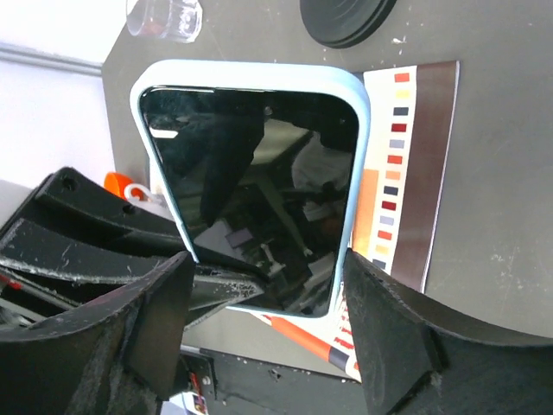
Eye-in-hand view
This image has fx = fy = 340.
**Question:** Can you tell how far the phone near <256, 146> is from the camera in centimeters? No need to be exact.
**Answer:** About 11 cm.

**Question:** For my lab report, what is the width of the phone near <256, 146> in centimeters? No need to be exact.
**Answer:** Probably around 7 cm.

